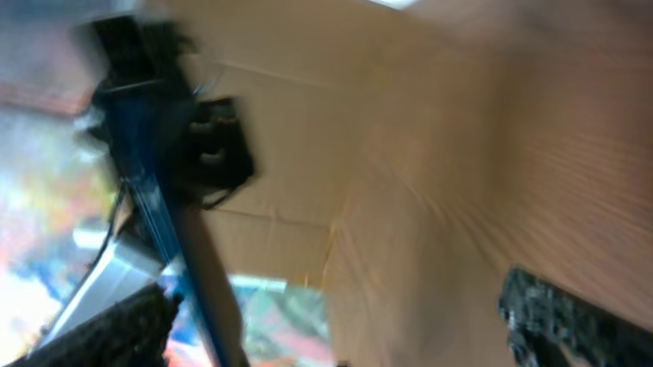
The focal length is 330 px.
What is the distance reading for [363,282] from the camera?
2.125 ft

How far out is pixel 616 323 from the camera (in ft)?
0.211

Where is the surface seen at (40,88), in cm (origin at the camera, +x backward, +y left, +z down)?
(-76.9, 66.4, -22.0)

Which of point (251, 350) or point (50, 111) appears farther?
point (251, 350)

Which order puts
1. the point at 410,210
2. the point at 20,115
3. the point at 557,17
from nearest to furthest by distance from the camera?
the point at 557,17 < the point at 410,210 < the point at 20,115

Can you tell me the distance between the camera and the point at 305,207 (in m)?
0.923

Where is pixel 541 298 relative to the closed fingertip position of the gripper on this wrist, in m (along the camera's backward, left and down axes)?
(0.017, -0.052, -0.007)

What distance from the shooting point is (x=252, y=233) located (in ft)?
3.050

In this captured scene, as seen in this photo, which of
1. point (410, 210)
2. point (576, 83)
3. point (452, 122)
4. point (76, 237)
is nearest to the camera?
point (576, 83)

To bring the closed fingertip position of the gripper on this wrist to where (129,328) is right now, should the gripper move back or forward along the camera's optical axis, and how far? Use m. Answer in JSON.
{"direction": "back", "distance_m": 0.018}

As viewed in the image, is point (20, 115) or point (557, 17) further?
point (20, 115)

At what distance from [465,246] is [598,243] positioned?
146 millimetres

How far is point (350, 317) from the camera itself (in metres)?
0.684

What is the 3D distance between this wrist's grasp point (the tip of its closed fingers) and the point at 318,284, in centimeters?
95.0

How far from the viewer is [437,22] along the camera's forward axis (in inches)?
21.02

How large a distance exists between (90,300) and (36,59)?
723mm

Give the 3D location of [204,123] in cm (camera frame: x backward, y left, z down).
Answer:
(-22.3, 8.0, -3.9)

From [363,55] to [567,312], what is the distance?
2.711 ft

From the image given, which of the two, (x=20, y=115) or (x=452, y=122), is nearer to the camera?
(x=452, y=122)

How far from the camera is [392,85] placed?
0.690 metres

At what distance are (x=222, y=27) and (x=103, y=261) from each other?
63.1cm

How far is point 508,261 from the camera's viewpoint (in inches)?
11.77

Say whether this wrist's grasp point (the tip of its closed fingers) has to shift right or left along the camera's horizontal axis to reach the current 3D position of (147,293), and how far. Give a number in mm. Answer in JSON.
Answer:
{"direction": "left", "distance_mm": 46}

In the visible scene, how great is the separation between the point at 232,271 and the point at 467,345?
0.754 metres

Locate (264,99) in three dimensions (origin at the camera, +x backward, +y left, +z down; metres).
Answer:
(-0.822, 0.145, -0.205)

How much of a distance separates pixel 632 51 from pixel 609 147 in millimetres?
66

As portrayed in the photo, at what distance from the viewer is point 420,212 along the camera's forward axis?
1.561 feet
